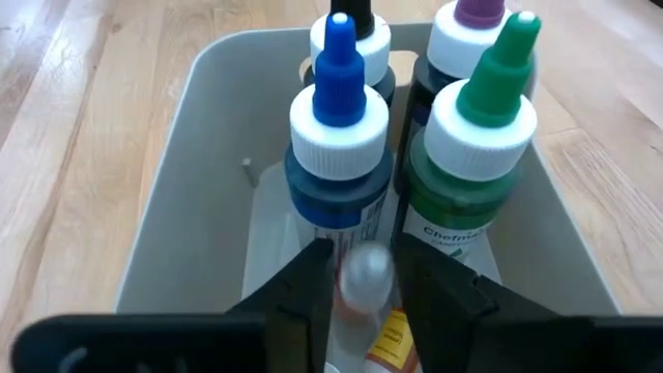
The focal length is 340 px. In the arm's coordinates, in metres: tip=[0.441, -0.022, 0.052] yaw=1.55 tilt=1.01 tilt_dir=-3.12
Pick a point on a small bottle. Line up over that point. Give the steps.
Small bottle: pixel (470, 143)
Going straight down, the gripper lands at: (365, 253)
Offset right in the picture ≈ 0.027 m
Offset up in the picture ≈ 0.009 m
Picture right, in the arm's axes = (cos(yaw), sin(yaw)) = (cos(1.55), sin(1.55)) = (0.021, 1.000)
Picture up, in the arm's axes = (-sin(yaw), cos(yaw)) = (-1.000, 0.021)
Move = offset right · picture right + offset up · picture up = 0.027 · (0.021, 1.000) + 0.009 · (-1.000, 0.021) = (-0.008, 0.027) m
Goal = tip + move = (0.441, -0.022) + (-0.008, 0.027) = (0.433, 0.005) m
Length of the move = √((-0.008)² + 0.027²) = 0.028 m
Already lined up (within 0.02 m)? 0.028 ≥ 0.02, so no
